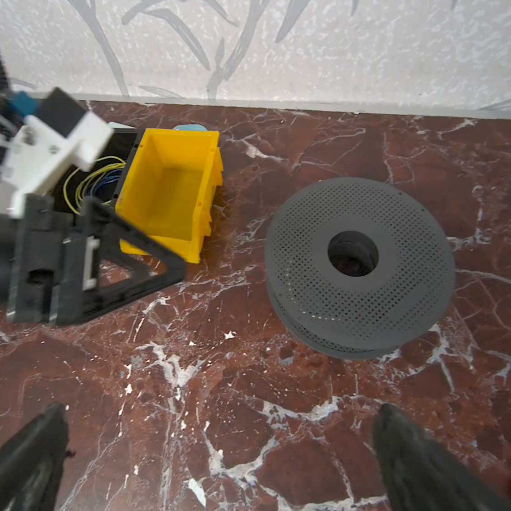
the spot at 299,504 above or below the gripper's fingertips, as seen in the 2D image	Below.
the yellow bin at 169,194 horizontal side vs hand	Left.
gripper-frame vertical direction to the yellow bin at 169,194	Down.
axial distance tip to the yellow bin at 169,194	0.43 m.
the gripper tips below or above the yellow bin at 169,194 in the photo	Below.
